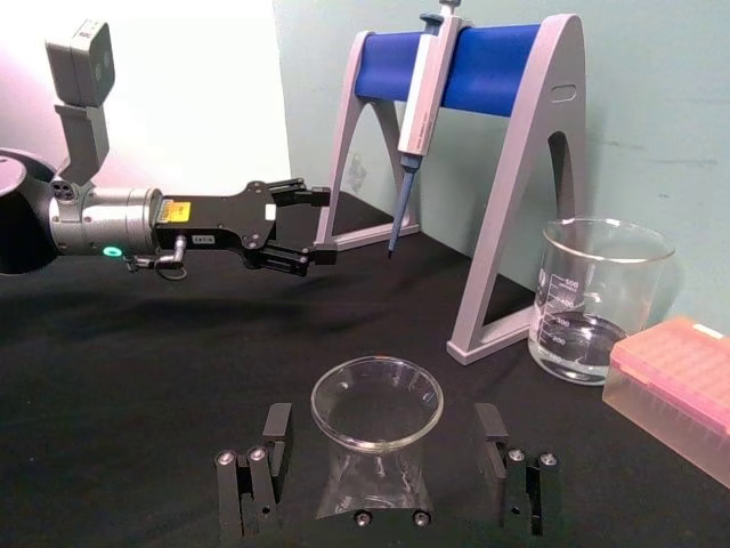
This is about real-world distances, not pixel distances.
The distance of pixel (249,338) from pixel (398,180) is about 336 millimeters.
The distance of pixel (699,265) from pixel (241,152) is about 936 millimeters.
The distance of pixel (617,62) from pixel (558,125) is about 95 millimeters.
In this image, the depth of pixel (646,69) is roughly 358 millimeters.
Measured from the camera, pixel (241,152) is 1056 millimeters away.
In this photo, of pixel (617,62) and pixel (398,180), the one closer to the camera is pixel (617,62).
